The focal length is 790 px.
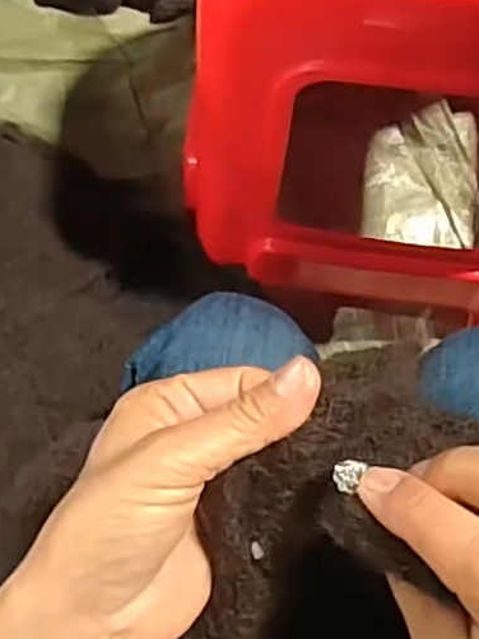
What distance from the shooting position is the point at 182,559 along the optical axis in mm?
280

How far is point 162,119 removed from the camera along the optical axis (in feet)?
3.267

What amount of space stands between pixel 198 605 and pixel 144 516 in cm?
5.7

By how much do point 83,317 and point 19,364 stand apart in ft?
0.247

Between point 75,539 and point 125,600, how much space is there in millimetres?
27

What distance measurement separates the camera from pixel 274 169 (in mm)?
642

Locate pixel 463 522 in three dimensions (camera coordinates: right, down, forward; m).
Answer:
(0.062, 0.057, 0.211)

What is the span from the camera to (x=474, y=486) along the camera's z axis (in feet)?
0.720

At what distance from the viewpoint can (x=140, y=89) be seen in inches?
39.50

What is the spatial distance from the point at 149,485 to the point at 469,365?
28.7 centimetres

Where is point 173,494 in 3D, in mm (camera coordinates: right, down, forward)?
(-21, 57, 253)

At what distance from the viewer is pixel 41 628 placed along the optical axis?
25.6 centimetres

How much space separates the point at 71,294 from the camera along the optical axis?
741 millimetres

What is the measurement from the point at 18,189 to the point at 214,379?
1.808 ft

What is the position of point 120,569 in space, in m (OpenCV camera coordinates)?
(-0.038, 0.081, 0.250)

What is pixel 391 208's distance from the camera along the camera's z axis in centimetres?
93.9

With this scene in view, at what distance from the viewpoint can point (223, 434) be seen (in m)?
0.258
